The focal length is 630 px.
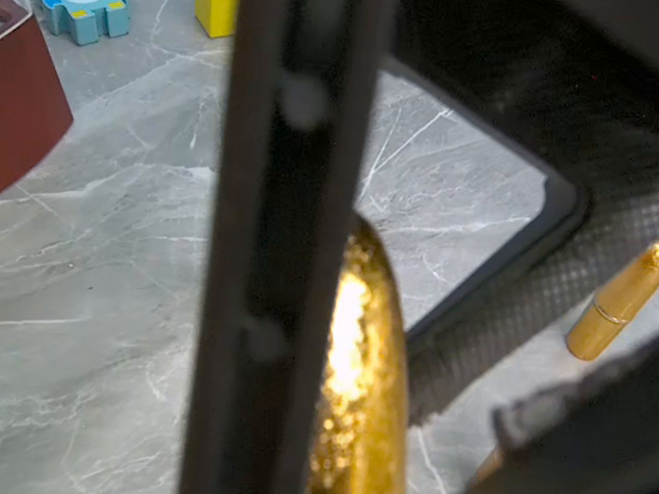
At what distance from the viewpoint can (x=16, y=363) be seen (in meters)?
0.268

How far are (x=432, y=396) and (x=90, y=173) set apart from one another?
0.965 feet

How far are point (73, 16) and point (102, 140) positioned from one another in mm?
95

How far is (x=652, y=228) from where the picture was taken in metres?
0.094

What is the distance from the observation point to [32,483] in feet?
0.786

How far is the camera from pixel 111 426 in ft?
0.849

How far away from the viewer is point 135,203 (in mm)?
337

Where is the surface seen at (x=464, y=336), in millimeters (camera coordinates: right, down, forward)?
(20, 13, 95)

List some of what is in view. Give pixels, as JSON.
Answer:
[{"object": "small yellow cube", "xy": [214, 0]}]

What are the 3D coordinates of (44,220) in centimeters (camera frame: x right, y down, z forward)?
(-14.6, -1.2, 32.0)

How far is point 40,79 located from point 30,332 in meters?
0.130

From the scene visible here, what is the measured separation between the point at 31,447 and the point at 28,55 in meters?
0.183

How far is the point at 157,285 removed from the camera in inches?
12.05

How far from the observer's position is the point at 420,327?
0.327 ft

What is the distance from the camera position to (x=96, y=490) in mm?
242
